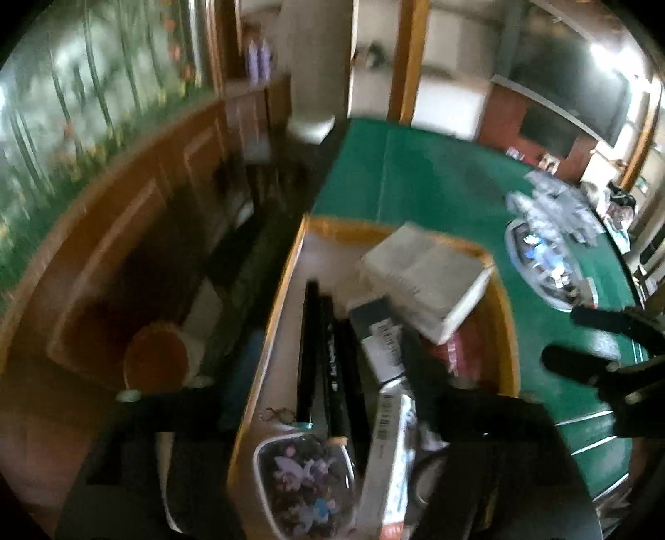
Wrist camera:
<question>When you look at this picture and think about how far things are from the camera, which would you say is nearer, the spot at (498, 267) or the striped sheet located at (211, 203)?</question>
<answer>I can't tell, because I don't see any striped sheet.</answer>
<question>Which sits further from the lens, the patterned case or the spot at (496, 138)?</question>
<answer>The spot at (496, 138).</answer>
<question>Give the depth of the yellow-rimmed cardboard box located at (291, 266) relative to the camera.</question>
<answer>23.8 cm.</answer>
